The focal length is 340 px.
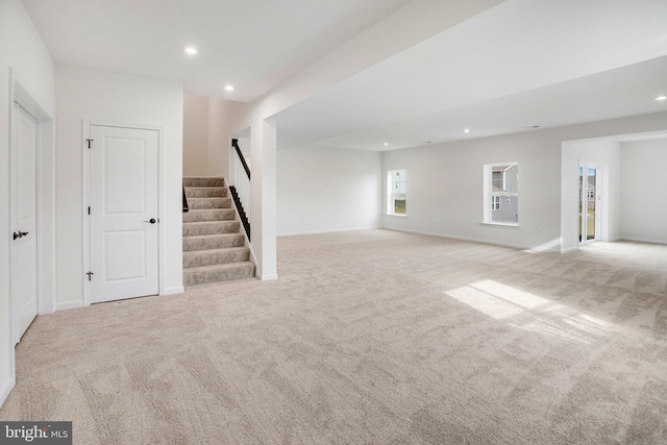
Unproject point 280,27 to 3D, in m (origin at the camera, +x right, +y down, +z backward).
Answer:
(-0.45, -1.67, -2.95)

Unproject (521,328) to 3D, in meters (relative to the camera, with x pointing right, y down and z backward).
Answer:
(1.76, 0.99, -3.22)

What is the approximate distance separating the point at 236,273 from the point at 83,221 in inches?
77.1

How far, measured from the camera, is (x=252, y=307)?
3.84 meters

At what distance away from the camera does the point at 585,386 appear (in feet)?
7.40

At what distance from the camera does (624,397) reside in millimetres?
2131

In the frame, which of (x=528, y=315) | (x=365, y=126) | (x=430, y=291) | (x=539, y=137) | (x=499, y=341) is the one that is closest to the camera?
(x=499, y=341)

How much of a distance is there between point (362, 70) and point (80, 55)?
2.91 m

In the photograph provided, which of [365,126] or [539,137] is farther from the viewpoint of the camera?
[539,137]

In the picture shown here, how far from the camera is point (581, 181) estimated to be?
8.32 metres

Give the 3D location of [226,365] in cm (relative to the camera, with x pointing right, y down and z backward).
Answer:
(-79, 105, -254)

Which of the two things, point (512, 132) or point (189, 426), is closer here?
point (189, 426)

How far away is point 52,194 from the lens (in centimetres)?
363

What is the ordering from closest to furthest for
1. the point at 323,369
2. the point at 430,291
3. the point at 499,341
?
the point at 323,369
the point at 499,341
the point at 430,291

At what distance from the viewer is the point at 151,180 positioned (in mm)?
4223

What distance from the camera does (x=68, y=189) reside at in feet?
12.4

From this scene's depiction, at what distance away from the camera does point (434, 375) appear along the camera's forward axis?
7.84 feet

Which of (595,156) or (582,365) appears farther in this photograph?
(595,156)

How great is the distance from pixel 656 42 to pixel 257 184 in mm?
4450

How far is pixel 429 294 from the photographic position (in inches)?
170

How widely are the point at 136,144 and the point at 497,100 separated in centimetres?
503

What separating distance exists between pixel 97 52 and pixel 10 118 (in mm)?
1570

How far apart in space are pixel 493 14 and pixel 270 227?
3.78 meters
